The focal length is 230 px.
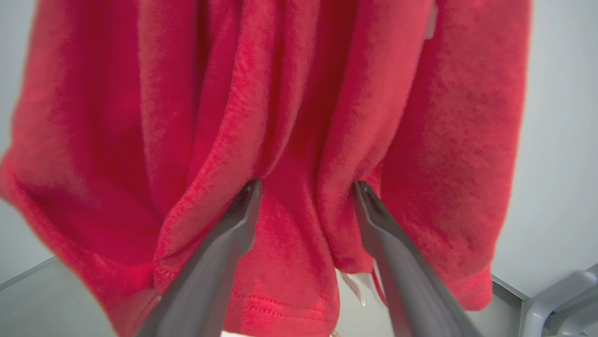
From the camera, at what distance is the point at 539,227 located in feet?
1.56

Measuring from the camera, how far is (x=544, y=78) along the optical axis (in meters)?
0.38

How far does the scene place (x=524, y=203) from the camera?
0.48 m

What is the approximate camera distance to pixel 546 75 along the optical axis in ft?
1.25

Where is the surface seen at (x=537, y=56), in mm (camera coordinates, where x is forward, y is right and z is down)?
(381, 420, -196)

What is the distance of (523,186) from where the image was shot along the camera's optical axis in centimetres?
47.0

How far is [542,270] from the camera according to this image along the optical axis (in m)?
0.50

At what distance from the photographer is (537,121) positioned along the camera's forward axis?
0.41 metres

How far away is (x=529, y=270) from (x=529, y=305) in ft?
0.33

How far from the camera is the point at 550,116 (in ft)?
1.31

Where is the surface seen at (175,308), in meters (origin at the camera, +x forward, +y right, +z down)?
(0.056, -0.031, 0.035)

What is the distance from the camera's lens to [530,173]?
17.86 inches

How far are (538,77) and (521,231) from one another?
335 millimetres

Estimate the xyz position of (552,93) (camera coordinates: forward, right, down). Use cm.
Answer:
(38.5, 45.3, -13.1)
